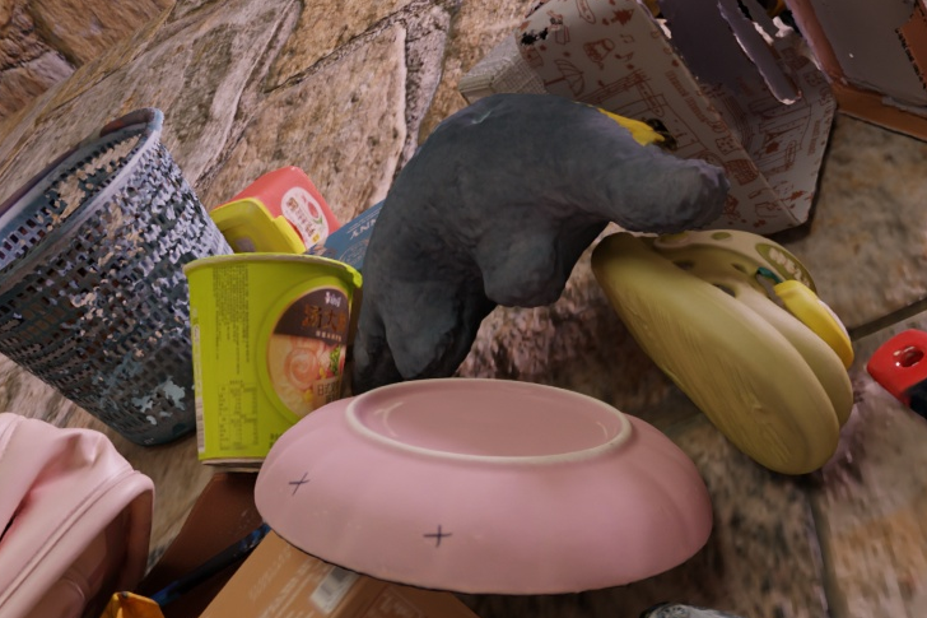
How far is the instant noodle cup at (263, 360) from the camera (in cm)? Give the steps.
Edge pixels: (256, 253), (256, 468)
Real span ≈ 13.4 cm
Span in the image = 468 − 253 = 215 px
Focal length ≈ 1170 px
Depth = focal length × real span ÷ span in the image = 1170 × 13.4 ÷ 215 = 72.9 cm
